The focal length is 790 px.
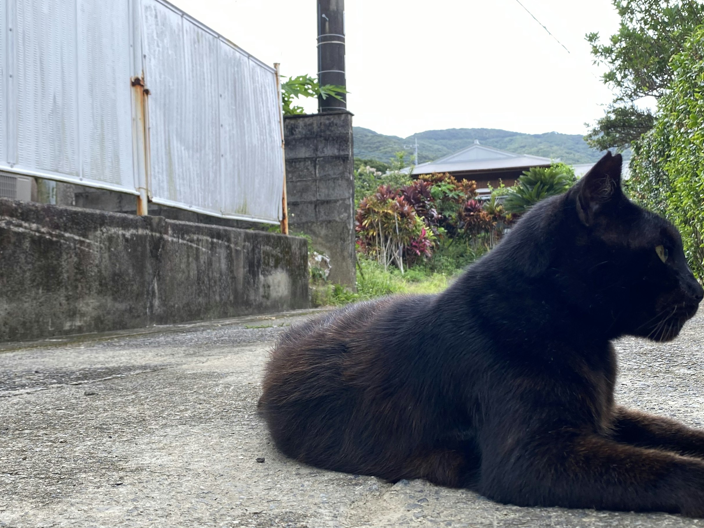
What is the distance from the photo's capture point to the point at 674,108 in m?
9.58

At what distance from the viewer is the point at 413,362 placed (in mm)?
1935

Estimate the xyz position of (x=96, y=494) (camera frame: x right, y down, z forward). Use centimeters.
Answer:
(-53, 48, 167)

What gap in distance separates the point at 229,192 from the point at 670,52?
17.7 metres

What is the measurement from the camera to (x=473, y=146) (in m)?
52.8

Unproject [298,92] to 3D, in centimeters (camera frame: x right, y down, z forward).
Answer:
(-72, -233, 1064)

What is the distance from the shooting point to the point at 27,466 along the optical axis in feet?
6.32

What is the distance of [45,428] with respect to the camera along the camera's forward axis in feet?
7.70

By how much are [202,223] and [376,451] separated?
18.2ft

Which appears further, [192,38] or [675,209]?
[675,209]

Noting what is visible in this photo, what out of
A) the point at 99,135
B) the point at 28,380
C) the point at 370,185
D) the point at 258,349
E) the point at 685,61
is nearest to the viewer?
the point at 28,380

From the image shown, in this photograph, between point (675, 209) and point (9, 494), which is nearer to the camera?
point (9, 494)

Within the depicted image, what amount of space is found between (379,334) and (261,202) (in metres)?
6.68

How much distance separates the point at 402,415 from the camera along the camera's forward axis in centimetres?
189

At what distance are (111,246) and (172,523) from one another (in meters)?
4.23

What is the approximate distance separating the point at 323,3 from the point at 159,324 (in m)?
6.37

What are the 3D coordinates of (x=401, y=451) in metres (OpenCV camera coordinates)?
(0.11, 0.44, 1.86)

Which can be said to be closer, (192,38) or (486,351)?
(486,351)

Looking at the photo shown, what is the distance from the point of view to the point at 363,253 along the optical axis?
16.2 metres

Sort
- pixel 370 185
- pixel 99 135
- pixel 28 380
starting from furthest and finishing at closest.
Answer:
pixel 370 185 → pixel 99 135 → pixel 28 380

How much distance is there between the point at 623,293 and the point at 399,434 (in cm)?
66

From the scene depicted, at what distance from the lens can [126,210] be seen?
6186mm

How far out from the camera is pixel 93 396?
2.89 metres
